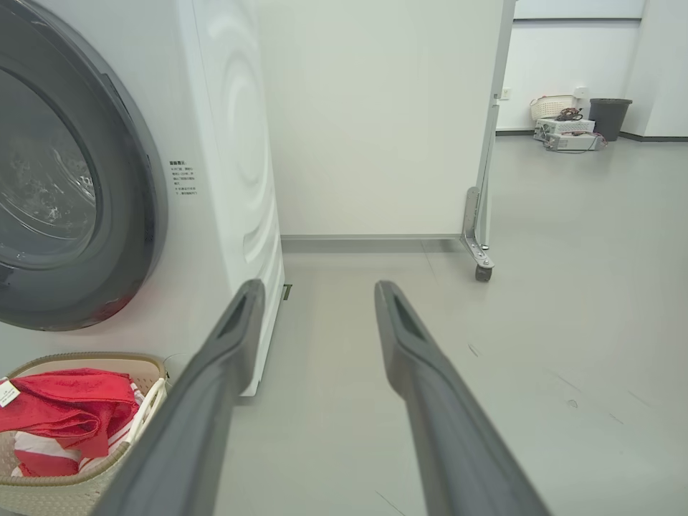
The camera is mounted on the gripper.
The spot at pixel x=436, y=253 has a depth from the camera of 1.224 m.
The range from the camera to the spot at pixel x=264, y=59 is 0.942 m.
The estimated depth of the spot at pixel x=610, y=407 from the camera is 0.648 m.
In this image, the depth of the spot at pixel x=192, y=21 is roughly 0.408 m.
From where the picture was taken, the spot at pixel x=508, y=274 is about 1.084 m away.
